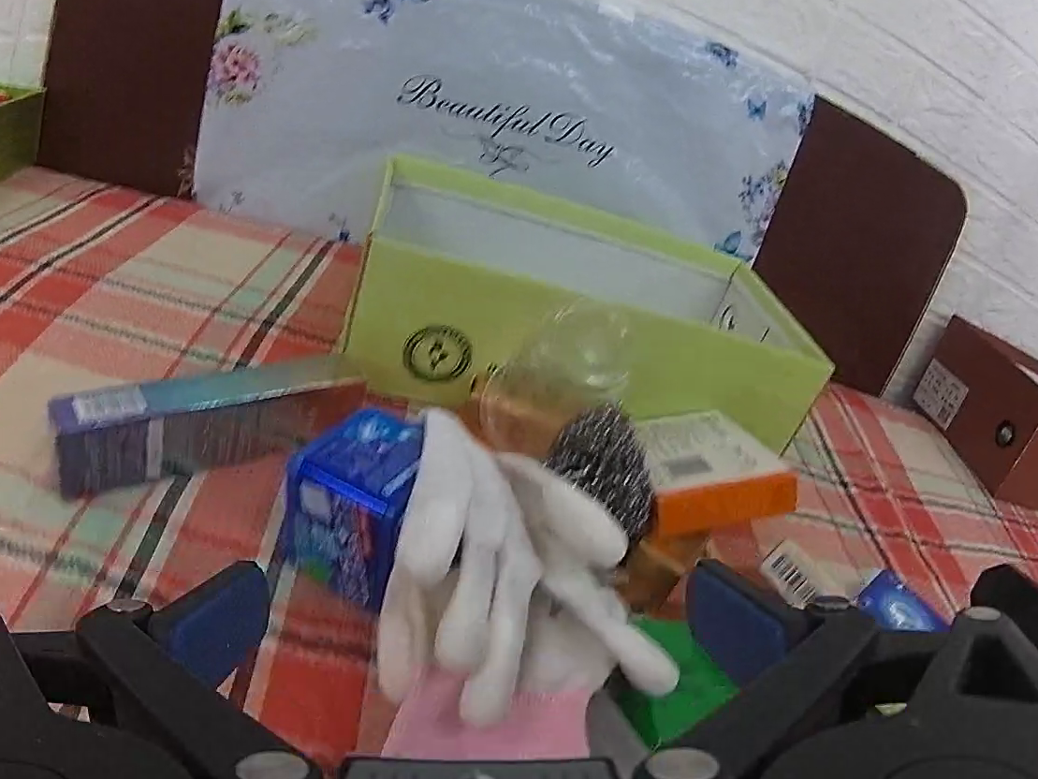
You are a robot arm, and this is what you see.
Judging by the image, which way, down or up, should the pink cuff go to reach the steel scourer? Up
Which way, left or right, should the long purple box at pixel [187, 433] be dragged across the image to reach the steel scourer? Right
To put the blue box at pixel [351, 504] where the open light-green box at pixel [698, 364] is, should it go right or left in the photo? Right
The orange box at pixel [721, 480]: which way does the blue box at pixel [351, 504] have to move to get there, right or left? Right
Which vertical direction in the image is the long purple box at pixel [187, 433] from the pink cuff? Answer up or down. Up
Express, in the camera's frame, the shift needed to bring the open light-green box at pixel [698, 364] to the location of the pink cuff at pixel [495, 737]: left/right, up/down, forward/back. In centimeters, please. Left by 11.3 centimetres, then down by 12.1 centimetres, then back by 16.6 centimetres
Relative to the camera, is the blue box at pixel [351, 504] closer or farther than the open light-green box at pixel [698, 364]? Closer
